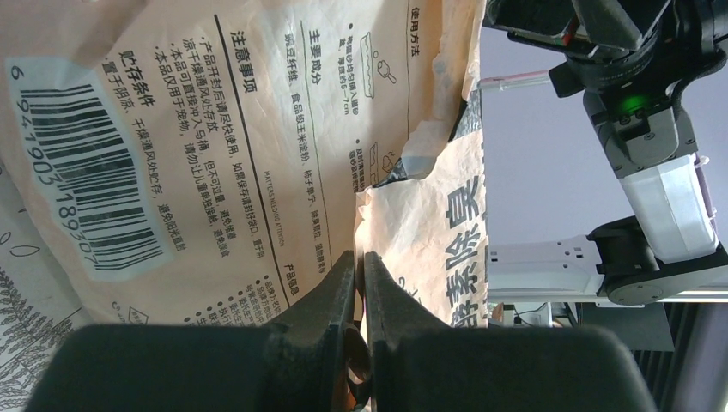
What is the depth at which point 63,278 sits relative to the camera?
15.7cm

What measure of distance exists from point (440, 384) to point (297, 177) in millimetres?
135

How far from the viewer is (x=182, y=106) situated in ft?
0.390

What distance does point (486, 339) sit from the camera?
33 millimetres

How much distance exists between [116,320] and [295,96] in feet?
0.385

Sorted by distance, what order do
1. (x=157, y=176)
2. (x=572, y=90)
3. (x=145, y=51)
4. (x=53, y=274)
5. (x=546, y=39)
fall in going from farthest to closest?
(x=572, y=90) → (x=546, y=39) → (x=53, y=274) → (x=157, y=176) → (x=145, y=51)

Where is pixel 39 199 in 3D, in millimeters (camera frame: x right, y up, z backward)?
(-108, 3, -120)

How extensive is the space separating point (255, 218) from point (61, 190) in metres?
0.065

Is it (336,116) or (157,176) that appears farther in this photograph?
(336,116)

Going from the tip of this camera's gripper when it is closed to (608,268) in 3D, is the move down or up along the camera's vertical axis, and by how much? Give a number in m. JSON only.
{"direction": "down", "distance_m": 0.053}

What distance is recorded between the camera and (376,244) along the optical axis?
151 millimetres

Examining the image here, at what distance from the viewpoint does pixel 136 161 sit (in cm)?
12.2

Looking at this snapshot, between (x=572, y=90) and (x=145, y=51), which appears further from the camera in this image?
(x=572, y=90)

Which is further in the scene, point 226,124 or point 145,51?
point 226,124

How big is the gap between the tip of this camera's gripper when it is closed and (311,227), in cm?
3.6

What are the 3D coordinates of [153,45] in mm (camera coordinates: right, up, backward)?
(-62, 48, -107)

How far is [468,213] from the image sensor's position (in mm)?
185

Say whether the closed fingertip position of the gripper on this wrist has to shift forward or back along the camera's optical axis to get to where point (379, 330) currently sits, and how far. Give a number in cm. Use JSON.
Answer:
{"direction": "back", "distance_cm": 7.7}

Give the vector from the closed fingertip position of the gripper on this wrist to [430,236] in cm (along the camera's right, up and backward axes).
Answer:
(3.3, 0.6, -2.6)

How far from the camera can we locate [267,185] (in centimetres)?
15.0

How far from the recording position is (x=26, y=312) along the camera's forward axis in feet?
0.467

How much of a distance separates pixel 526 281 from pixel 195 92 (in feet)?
1.577

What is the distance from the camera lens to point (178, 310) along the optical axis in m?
0.156

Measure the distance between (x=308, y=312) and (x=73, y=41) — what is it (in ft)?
0.330

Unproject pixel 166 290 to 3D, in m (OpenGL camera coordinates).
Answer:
(-0.081, -0.033, -0.149)

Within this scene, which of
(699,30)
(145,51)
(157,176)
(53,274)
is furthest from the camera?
(699,30)

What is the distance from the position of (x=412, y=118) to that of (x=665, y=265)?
0.417 m
